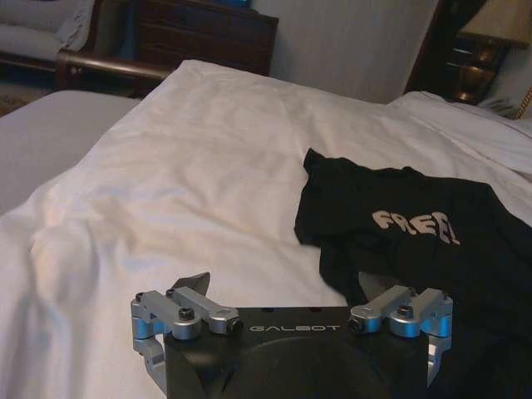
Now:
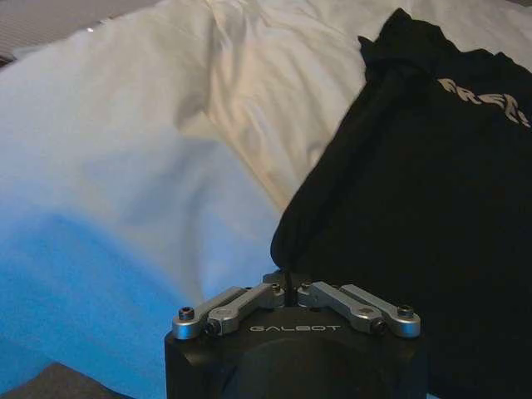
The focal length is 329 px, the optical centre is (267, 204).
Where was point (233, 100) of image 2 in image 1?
out of view
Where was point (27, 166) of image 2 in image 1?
out of view
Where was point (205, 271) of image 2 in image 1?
out of view
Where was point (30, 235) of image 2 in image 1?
out of view
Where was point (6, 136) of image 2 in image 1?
out of view
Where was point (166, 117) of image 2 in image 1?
out of view
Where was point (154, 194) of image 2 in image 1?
out of view
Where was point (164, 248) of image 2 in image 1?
out of view
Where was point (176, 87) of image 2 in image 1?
out of view
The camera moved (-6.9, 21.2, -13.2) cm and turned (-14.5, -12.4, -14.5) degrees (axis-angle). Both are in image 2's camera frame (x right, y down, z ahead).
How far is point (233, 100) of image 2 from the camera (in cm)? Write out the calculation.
Same point in image 1: out of view, so can't triangulate
Estimated depth ≈ 38.0 cm
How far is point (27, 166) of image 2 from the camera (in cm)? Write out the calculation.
Same point in image 1: out of view, so can't triangulate
Estimated depth ≈ 23.9 cm
